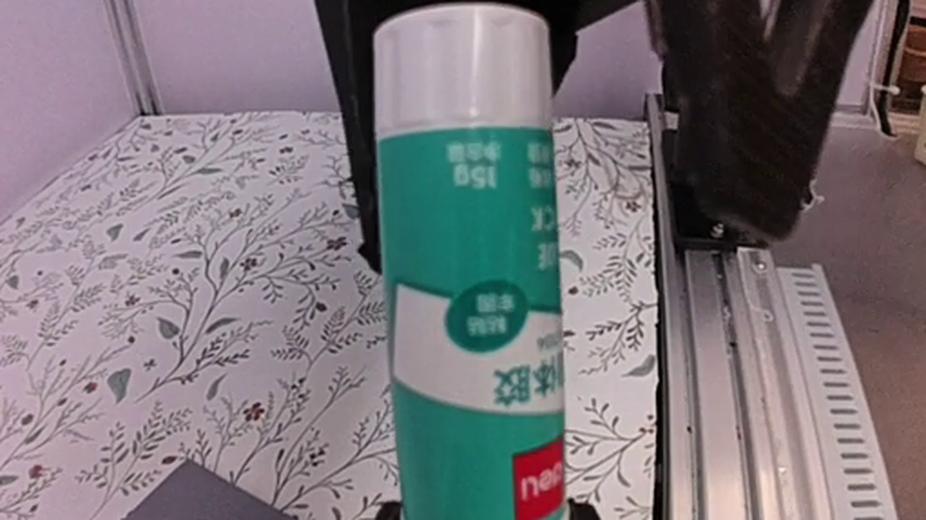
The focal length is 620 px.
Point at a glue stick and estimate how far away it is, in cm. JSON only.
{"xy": [468, 223], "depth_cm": 6.8}
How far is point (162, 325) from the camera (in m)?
0.42
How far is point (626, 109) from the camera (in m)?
0.74
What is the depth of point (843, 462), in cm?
28.7
